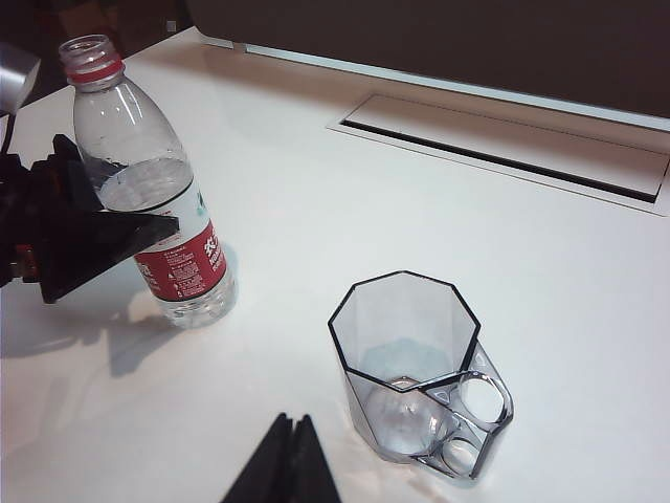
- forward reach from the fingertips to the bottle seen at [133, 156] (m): 0.23
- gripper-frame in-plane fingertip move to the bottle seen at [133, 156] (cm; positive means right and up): -13, -3
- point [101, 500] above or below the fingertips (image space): below
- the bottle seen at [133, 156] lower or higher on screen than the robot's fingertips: higher
